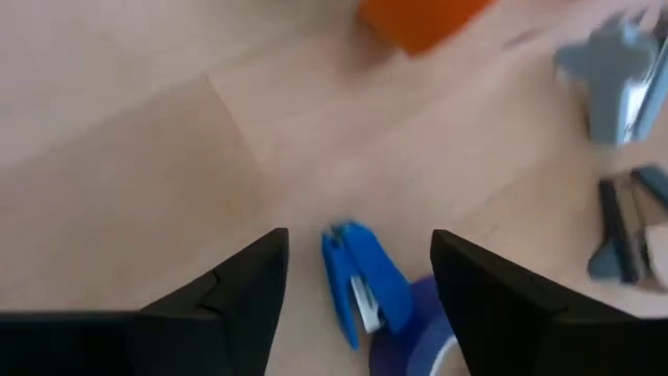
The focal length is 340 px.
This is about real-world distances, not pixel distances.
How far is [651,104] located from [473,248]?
0.409ft

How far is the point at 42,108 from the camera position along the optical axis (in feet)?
0.310

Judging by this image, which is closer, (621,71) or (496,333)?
(496,333)

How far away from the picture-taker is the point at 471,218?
13.9 centimetres

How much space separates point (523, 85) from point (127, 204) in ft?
0.520

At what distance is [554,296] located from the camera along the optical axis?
63 millimetres

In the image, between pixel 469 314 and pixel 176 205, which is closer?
pixel 469 314

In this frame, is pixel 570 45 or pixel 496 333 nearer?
pixel 496 333

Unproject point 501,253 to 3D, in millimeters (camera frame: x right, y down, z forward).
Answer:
(72, 28, 144)

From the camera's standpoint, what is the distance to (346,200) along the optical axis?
0.122 metres

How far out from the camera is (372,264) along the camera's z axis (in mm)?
108

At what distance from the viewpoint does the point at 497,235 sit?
14.3cm

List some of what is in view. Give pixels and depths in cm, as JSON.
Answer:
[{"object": "small blue stapler", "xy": [360, 283], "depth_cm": 10.9}, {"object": "blue tape roll", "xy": [426, 331], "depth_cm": 10.7}]

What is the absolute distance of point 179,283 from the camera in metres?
0.106

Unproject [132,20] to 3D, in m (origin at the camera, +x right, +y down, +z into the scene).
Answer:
(-0.060, -0.050, 0.100)

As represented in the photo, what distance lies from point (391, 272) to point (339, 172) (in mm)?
38

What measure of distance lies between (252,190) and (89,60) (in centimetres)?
6.0

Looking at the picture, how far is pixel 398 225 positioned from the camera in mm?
129
